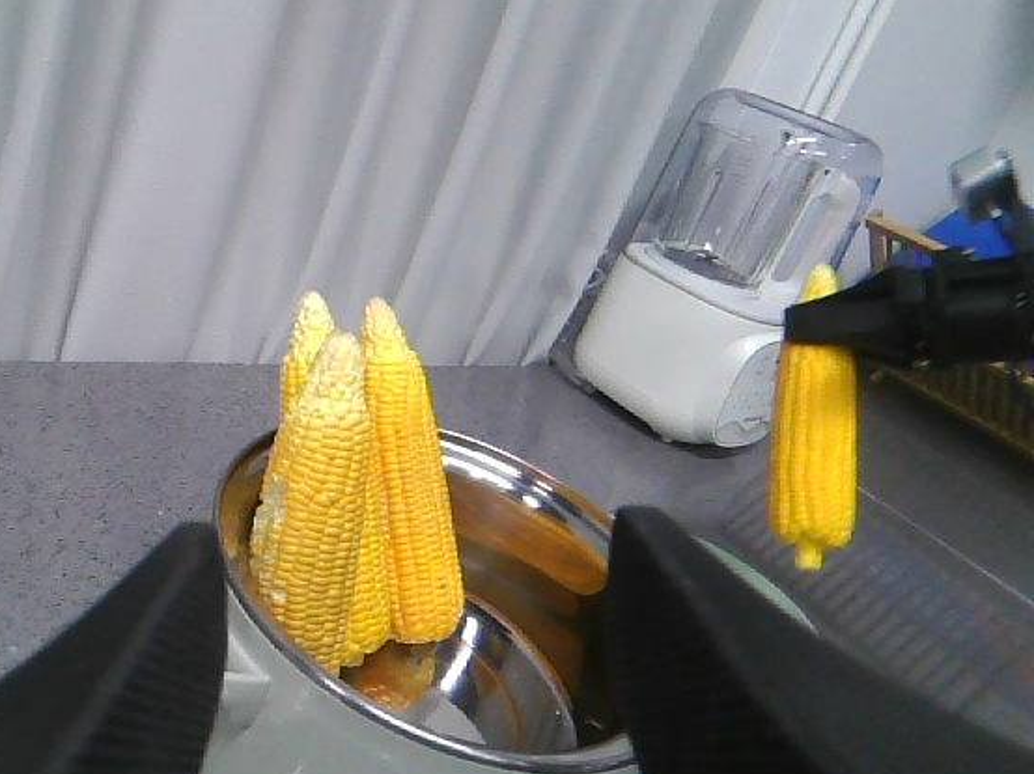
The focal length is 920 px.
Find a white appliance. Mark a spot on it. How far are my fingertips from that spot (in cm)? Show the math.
Where the fingertips would meet: at (415, 577), depth ≈ 12.0 cm
White appliance: at (766, 187), depth ≈ 97.7 cm
Forward = object depth - fingertip depth = 97.7 - 12.0 = 85.7 cm
Right of the fingertips ≈ 37.0 cm
Down from the fingertips ≈ -19.8 cm
Distance = sqrt(forward^2 + right^2 + down^2) = sqrt(85.7^2 + 37.0^2 + (-19.8)^2) = 95.4 cm
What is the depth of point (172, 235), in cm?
73.6
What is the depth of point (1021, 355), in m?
0.51
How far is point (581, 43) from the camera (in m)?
0.86
